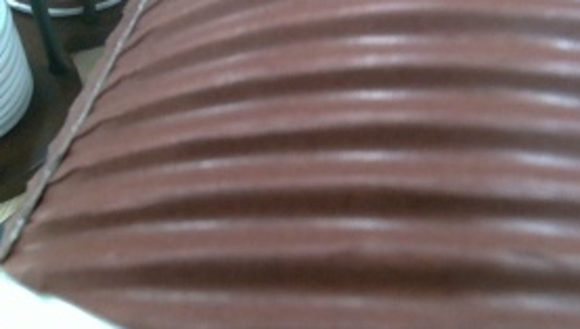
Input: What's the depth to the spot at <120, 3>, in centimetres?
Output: 24.6 cm.
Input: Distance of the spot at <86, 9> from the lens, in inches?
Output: 9.1 in.
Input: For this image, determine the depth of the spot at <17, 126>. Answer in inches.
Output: 7.8 in.
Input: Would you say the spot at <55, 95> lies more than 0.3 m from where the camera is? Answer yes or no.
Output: No.
